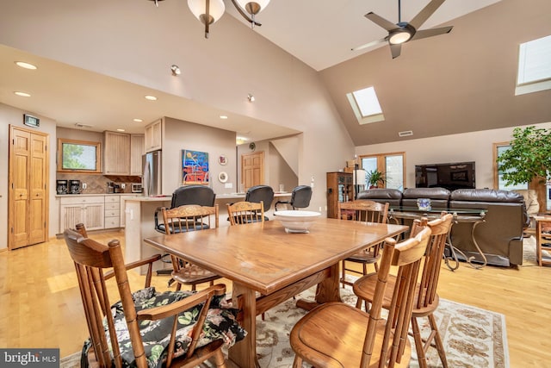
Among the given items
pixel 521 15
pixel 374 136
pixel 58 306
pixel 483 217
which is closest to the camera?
pixel 58 306

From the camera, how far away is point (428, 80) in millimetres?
5473

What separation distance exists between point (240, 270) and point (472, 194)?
11.7 ft

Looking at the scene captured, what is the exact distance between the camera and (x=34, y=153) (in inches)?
175

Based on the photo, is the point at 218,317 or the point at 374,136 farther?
the point at 374,136

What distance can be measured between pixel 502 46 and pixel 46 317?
24.3 feet

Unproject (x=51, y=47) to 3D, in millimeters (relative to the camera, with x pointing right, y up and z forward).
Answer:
(-2172, 1317, 2391)

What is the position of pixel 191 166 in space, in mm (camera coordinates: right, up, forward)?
(-1573, 323, 4625)

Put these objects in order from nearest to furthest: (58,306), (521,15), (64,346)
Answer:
(64,346), (58,306), (521,15)

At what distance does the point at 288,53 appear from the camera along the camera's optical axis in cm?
516

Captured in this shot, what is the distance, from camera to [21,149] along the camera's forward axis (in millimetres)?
4207

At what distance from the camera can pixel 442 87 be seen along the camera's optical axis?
5496mm

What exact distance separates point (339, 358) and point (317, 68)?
6146 millimetres

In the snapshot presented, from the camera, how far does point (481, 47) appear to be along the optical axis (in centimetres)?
464

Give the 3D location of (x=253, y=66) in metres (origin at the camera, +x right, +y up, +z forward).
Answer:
(-0.39, 2.10, 4.44)

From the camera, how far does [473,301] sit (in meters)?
2.25

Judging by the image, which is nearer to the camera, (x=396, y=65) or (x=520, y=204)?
(x=520, y=204)

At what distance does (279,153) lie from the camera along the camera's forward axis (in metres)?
7.25

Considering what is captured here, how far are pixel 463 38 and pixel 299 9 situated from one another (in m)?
3.25

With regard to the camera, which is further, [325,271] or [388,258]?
[325,271]

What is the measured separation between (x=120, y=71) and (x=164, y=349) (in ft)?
9.90

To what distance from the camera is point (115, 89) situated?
122 inches

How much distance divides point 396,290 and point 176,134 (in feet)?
14.6
